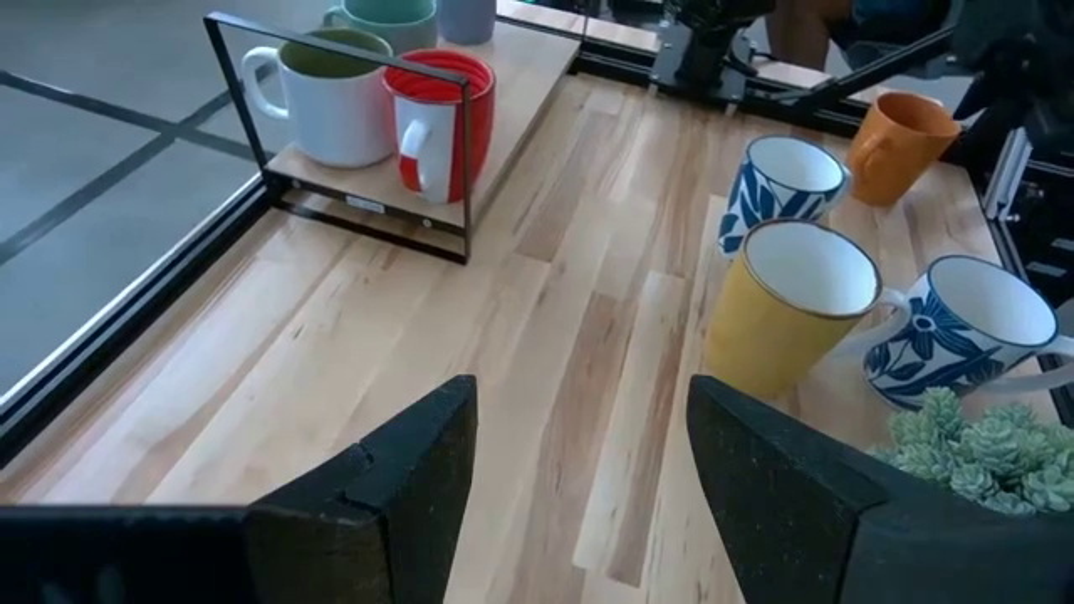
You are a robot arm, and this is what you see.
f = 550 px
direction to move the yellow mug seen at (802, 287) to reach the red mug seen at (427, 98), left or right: left
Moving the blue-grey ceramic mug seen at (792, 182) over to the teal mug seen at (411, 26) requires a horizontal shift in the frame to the left.
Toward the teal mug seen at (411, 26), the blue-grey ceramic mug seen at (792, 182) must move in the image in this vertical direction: up.
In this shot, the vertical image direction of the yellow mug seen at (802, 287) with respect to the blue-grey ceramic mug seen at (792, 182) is down.
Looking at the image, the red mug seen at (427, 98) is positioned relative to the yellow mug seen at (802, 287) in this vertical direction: up.
